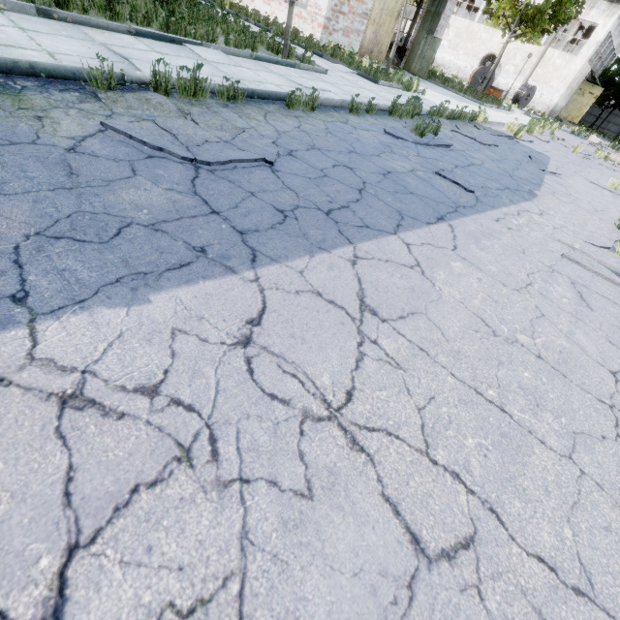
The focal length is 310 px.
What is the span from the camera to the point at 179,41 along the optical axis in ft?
21.9

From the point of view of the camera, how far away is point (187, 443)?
1278 mm

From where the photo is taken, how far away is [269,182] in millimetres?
3219

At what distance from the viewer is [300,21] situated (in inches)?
632

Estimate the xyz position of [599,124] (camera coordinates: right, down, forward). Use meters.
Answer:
(45.27, -29.04, 48.53)

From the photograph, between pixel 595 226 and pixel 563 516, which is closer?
pixel 563 516

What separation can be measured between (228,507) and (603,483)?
2.03m

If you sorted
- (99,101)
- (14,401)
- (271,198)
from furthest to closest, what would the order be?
(99,101) > (271,198) > (14,401)

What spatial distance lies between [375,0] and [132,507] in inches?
924

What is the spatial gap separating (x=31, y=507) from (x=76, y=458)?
167 mm

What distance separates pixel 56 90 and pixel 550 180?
1006 centimetres

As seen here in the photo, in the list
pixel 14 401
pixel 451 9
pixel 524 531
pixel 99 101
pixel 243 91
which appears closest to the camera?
pixel 14 401

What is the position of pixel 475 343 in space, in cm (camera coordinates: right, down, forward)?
(122, 25, 229)

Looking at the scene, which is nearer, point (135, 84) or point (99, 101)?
point (99, 101)

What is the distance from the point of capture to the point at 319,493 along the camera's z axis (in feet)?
4.22

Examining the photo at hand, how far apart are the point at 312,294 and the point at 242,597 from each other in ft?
5.17

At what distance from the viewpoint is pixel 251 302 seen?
76.4 inches

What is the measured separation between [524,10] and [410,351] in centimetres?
3419

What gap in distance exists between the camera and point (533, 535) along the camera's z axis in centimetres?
142

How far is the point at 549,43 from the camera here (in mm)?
30281

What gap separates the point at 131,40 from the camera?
5828 millimetres

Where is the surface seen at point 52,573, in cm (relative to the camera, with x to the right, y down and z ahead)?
(-77, 79, 93)

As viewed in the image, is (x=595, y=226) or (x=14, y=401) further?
(x=595, y=226)
